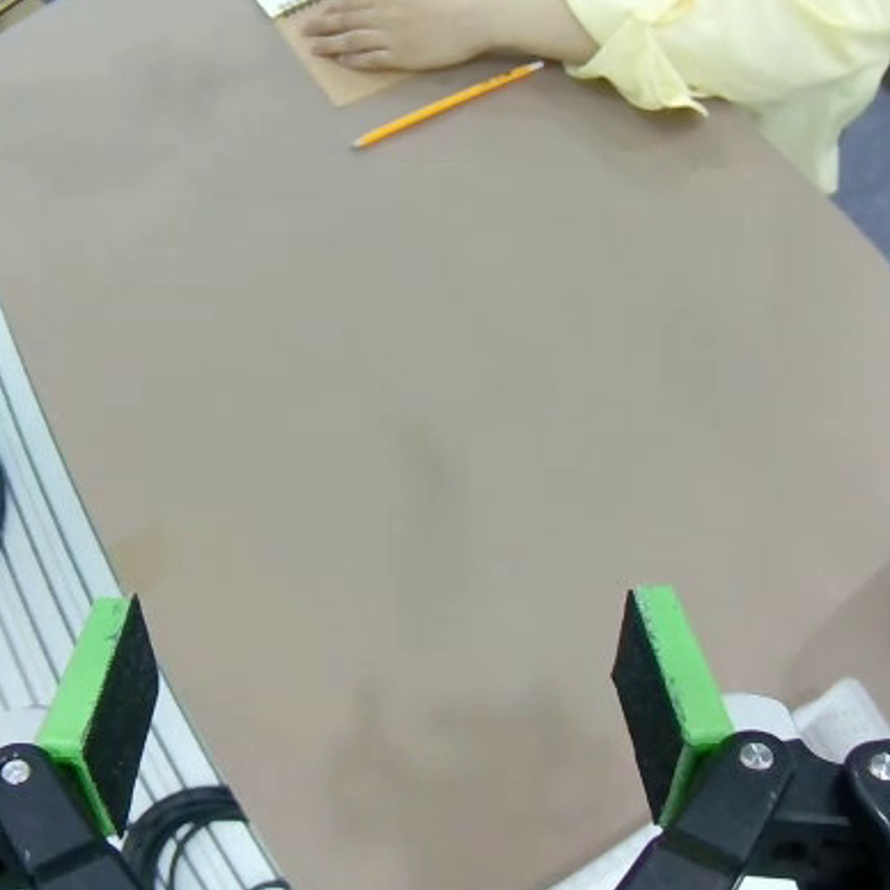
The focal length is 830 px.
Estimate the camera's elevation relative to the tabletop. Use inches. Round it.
The camera is at 20 inches.
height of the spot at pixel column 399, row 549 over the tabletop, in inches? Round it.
Its height is 0 inches.
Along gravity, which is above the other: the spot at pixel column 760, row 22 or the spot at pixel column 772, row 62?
It's the spot at pixel column 760, row 22.
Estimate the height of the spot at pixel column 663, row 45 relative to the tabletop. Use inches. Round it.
It's 3 inches up.
